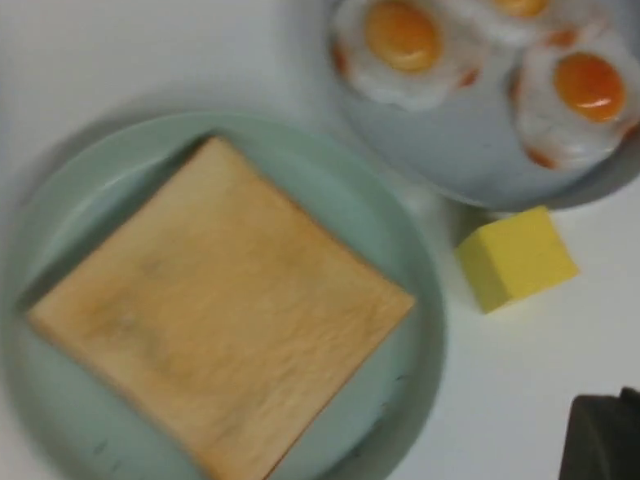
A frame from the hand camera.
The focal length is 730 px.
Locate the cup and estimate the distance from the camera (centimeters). Not in the image
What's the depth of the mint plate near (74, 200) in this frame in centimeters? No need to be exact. 33 cm
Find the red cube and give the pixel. Not in the image
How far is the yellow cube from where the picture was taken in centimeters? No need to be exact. 32 cm
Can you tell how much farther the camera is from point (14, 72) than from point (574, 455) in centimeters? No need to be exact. 24 cm
